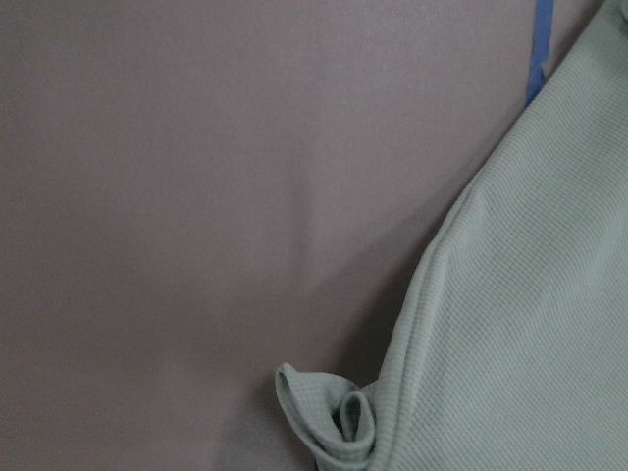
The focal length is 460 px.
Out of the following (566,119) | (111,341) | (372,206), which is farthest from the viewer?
(566,119)

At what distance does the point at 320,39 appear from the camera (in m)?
0.176

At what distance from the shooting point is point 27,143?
0.149 metres

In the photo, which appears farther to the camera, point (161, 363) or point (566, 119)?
point (566, 119)

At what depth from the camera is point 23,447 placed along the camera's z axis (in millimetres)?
150

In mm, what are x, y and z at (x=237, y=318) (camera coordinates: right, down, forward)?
(-28, 30, 168)

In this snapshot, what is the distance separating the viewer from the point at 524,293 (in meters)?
0.190

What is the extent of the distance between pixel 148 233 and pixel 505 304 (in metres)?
0.142

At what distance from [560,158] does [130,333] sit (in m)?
0.192

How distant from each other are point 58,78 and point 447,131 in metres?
0.146

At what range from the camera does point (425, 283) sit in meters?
0.180

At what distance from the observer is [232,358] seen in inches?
6.64

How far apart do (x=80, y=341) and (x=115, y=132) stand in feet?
0.239

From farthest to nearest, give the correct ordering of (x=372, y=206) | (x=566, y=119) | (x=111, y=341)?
(x=566, y=119) > (x=372, y=206) > (x=111, y=341)

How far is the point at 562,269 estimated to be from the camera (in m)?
0.194

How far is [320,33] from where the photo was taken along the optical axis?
0.576 feet

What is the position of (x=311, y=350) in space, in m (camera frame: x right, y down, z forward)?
(-0.001, 0.043, 0.175)

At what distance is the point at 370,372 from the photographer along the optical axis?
7.16 inches

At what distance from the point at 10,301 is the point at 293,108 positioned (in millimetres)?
118

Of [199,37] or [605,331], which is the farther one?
[605,331]

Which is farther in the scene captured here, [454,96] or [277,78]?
[454,96]

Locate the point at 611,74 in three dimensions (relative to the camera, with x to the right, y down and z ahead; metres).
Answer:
(0.137, -0.076, 0.210)

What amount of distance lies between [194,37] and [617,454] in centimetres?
25.2
